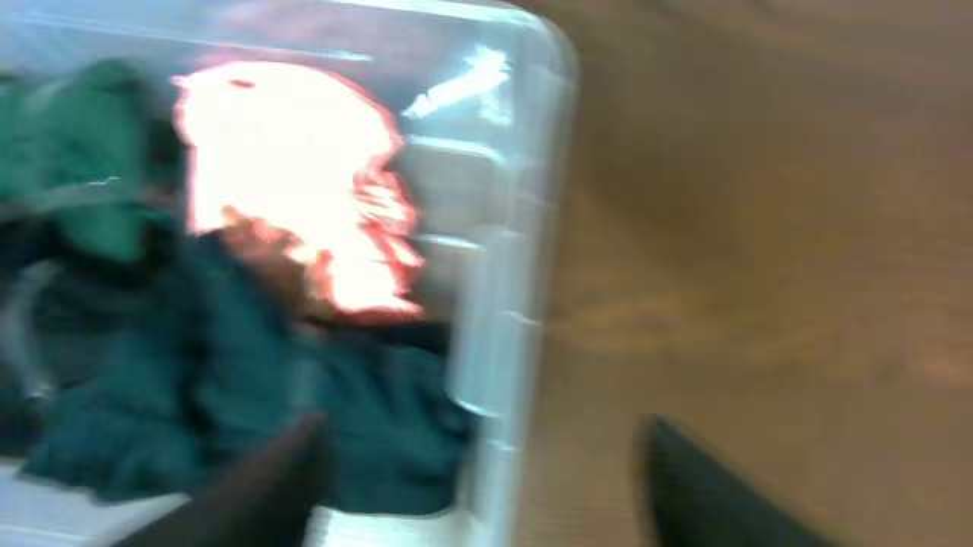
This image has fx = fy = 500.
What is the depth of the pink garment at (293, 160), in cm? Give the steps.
Actual size ≈ 13.6 cm
Opposite edges: (280, 63), (313, 296)
Apparent size = √((313 - 280)² + (296 - 63)²) = 235 px
Depth = focal length × actual size / apparent size = 500 × 13.6 / 235 = 28.9 cm
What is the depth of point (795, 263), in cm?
34.2
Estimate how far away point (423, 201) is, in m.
0.347
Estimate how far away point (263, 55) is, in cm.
36.5
